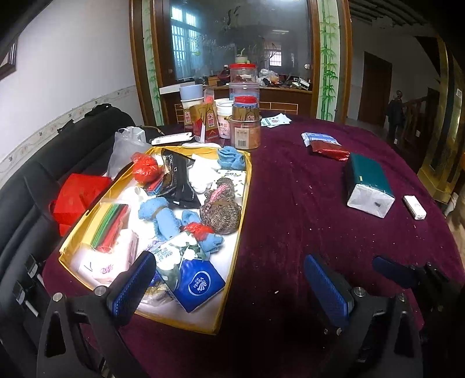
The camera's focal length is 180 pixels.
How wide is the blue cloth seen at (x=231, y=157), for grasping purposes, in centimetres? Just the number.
4.8
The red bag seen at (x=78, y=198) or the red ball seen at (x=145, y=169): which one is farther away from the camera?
red bag
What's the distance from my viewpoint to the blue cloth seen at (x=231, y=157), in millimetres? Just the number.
318
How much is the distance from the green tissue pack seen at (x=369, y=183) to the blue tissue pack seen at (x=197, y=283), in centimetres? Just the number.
30.0
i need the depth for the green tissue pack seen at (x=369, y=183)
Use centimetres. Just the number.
23.5
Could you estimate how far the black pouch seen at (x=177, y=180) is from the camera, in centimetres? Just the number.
27.5
